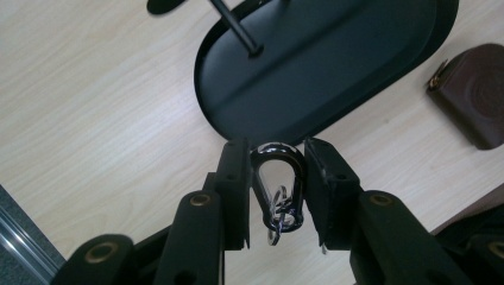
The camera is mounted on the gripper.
| length estimate for the silver carabiner clip (cm) | 3.9 |
| width across the silver carabiner clip (cm) | 2.0 |
| greater camera distance (the silver carabiner clip, the brown pouch) | brown pouch |
